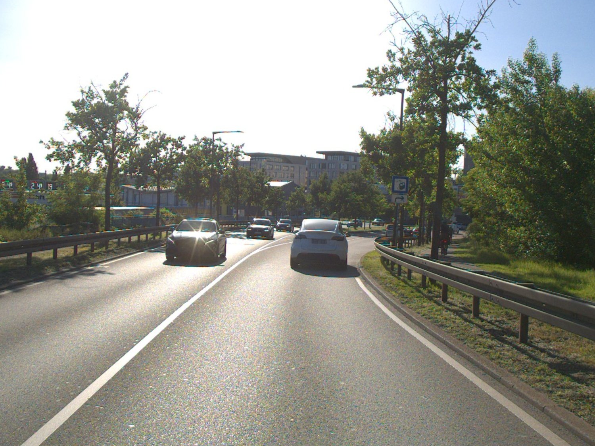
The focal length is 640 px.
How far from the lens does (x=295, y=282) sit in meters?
16.4

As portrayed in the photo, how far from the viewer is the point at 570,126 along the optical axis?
2217 centimetres

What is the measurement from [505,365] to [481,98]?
987 centimetres

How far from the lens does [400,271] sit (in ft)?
59.5

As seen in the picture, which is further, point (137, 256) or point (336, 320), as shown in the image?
point (137, 256)

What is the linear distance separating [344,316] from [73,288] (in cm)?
622

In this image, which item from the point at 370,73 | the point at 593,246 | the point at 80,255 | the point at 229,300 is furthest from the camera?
the point at 593,246

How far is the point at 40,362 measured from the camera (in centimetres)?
677

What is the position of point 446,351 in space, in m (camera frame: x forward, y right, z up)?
(7.90, 1.84, -1.51)

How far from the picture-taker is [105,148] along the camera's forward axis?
2634 cm

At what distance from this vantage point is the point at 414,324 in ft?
33.0

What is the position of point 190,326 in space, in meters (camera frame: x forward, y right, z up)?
(9.14, -1.52, -1.41)

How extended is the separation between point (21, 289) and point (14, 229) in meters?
17.1

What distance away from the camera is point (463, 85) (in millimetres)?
15589

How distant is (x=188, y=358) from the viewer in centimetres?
720

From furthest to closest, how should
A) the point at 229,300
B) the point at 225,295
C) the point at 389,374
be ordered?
the point at 225,295 → the point at 229,300 → the point at 389,374

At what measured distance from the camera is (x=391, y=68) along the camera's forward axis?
1418 centimetres

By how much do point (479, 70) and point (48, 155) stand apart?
18.2m

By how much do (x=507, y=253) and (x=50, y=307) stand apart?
70.6ft

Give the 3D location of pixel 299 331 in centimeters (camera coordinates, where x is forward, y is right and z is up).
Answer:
(903, 3, -145)

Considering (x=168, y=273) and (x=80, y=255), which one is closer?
(x=168, y=273)

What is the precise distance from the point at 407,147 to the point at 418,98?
457 inches

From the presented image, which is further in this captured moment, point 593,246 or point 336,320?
point 593,246
